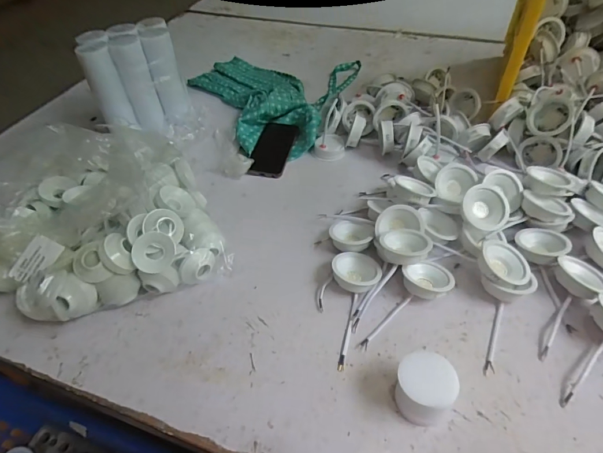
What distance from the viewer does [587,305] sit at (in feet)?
1.679

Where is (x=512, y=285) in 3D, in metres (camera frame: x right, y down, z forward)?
(0.294, 0.082, 0.527)

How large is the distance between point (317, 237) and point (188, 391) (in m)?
0.298

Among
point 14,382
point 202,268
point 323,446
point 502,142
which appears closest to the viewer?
point 323,446

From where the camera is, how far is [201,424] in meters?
0.442

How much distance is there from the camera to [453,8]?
4.476 feet

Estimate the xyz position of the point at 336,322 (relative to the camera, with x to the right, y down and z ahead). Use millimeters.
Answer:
(48, 132, 523)

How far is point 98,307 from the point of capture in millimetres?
530

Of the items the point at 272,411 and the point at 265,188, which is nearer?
the point at 272,411

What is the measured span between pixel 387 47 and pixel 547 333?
36.41 inches

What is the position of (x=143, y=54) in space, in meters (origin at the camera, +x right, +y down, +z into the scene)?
(-0.320, -0.350, 0.769)

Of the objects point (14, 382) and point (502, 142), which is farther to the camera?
point (14, 382)

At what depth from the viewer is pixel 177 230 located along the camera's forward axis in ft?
1.842

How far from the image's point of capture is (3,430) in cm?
97.2

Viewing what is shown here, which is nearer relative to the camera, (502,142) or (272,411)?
(272,411)

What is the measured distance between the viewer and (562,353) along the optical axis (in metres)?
0.479

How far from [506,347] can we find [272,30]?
1122 millimetres

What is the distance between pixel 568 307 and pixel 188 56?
1.050 meters

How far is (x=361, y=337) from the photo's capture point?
1.664 feet

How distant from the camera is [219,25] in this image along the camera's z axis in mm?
1265

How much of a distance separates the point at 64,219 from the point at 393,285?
0.501m

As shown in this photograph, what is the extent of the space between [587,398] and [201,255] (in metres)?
0.516

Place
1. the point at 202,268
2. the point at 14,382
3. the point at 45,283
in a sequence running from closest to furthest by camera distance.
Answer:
the point at 45,283 → the point at 202,268 → the point at 14,382
